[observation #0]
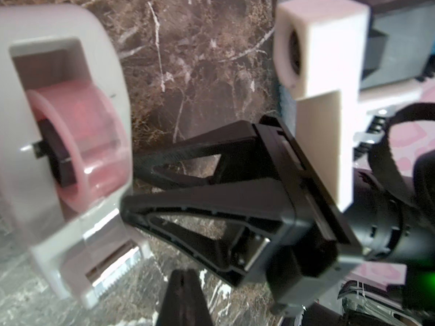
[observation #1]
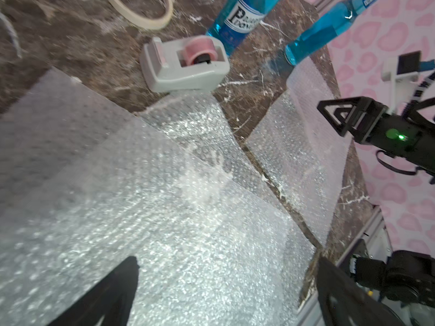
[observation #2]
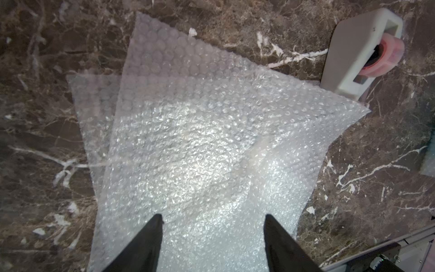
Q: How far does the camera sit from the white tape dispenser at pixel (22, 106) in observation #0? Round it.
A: 7 cm
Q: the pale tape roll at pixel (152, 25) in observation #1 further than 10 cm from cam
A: yes
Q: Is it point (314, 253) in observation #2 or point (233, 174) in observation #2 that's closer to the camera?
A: point (233, 174) in observation #2
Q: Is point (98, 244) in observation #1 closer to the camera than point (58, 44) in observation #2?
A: no
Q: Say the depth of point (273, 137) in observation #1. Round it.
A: 37 cm
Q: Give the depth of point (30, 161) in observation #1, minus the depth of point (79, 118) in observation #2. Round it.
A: 2 cm
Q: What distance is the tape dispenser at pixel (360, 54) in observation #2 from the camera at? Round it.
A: 19 cm
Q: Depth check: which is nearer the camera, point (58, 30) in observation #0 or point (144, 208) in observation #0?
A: point (58, 30) in observation #0
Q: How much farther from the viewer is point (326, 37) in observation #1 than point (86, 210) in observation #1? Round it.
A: 20 cm
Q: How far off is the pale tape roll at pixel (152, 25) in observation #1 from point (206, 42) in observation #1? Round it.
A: 9 cm
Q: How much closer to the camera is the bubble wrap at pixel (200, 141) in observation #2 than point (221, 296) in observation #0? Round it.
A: 8 cm
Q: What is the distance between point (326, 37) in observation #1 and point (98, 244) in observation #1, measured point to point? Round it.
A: 53 cm
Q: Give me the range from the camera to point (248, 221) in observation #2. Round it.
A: 25 cm
